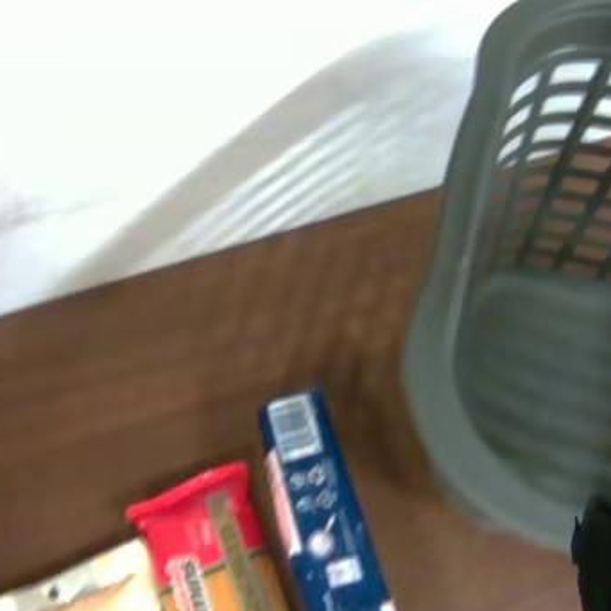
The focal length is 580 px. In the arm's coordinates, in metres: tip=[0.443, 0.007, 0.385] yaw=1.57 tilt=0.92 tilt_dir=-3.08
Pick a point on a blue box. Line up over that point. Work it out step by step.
Blue box: at (323, 529)
Spot straight below the gripper: (326, 593)
Offset right in the image ~ -0.001 m
Offset up in the image ~ 0.040 m
Image right, in the arm's axes = (cos(yaw), sin(yaw)) = (cos(1.57), sin(1.57)) = (0.001, 1.000)
Image up, in the arm's axes = (-sin(yaw), cos(yaw)) = (-1.000, 0.001)
Move = offset right * image right + offset up * image up = -0.001 * (0.001, 1.000) + 0.040 * (-1.000, 0.001) = (-0.040, -0.001) m
Target = tip + move = (0.443, 0.007) + (-0.040, -0.001) = (0.403, 0.006) m
Distance to move = sqrt((-0.040)**2 + (-0.001)**2) = 0.040 m
Lined up to begin with (within 0.02 m)? 0.040 >= 0.02, so no
